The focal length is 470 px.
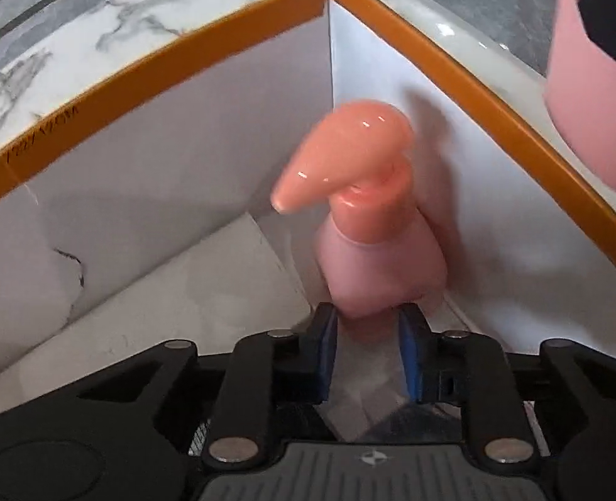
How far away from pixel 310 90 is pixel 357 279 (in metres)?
0.07

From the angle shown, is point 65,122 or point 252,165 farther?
point 252,165

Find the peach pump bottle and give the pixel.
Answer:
(371, 235)

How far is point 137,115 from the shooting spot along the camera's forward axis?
123 mm

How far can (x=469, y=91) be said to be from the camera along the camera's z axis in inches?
4.07

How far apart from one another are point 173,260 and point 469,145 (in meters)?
0.12

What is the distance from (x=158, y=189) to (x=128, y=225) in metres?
0.02

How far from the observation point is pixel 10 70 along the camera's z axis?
282mm

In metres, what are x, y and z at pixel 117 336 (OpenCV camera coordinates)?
(-0.072, 0.033, 0.163)

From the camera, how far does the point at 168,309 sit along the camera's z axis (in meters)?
0.17

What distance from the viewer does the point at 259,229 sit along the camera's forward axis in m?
0.18

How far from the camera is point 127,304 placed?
6.62 inches

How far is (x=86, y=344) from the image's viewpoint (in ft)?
0.54

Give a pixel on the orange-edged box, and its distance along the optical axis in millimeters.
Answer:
[220, 46], 121 millimeters

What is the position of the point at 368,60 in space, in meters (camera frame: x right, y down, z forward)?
(0.017, -0.056, 0.129)

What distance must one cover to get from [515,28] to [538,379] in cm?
89.6

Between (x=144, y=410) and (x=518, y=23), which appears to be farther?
(x=518, y=23)

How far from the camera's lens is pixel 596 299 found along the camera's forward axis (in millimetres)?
101
